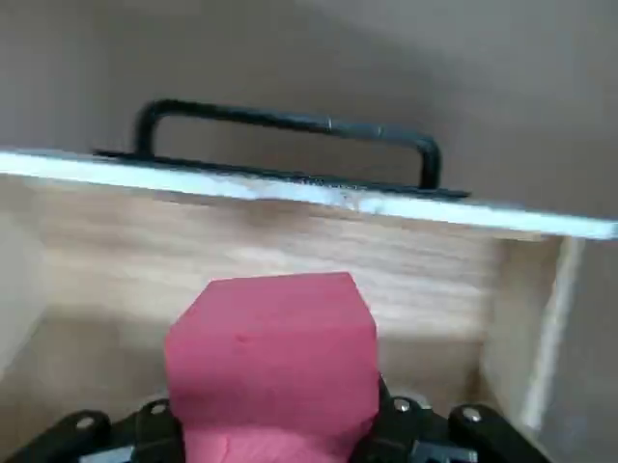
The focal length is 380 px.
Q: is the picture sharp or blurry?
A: blurry
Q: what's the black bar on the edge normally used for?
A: it's a handle for pulling the drawer open or pushing it shut.
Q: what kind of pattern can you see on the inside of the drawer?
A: it has a light wood grain with streaks running across it.
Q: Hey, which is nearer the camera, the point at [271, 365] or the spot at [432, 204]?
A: The point at [271, 365]
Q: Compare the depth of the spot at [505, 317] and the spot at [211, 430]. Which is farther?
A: The spot at [505, 317]
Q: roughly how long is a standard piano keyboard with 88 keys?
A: about 1.2 metres
